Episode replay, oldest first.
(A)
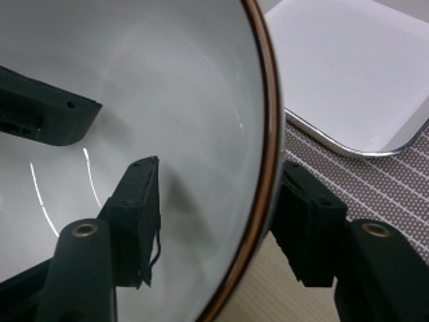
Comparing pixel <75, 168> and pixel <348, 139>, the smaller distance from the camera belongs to pixel <75, 168>.
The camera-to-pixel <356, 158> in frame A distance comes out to 186 millimeters.
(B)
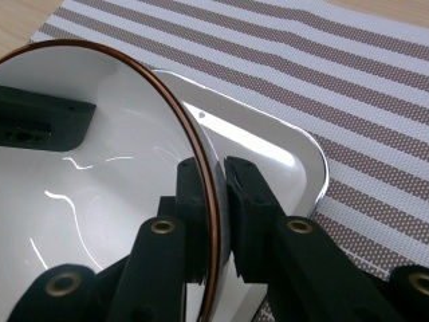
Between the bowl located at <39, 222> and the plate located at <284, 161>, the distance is 144 millimeters.
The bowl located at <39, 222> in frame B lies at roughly 142 millimeters from the camera.
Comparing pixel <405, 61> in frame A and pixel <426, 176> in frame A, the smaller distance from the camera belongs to pixel <426, 176> in frame A.
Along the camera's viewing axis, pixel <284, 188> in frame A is 84 millimeters out.
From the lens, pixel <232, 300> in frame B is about 161 millimeters away.
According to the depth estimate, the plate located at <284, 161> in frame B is 186 millimeters from the camera.
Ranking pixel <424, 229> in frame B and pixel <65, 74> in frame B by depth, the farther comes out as pixel <424, 229> in frame B.
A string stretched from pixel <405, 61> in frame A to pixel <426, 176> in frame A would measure 88 millimeters.
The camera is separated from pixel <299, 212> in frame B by 166 millimeters.
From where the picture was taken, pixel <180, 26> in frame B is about 244 millimeters away.
